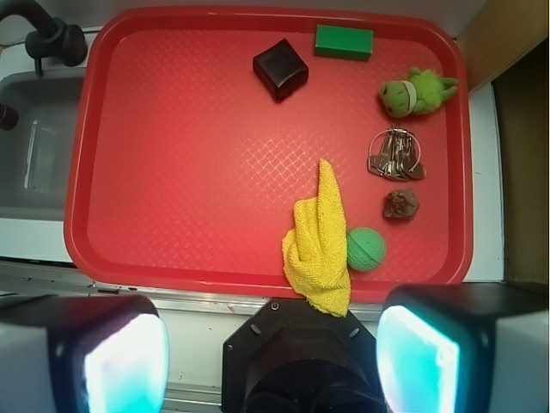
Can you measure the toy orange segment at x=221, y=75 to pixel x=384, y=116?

Not found.

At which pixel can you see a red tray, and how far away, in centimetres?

x=173, y=216, 31.7 cm

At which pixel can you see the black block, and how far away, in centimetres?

x=281, y=70, 31.0 cm

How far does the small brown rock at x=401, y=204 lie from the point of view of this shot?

29.6 cm.

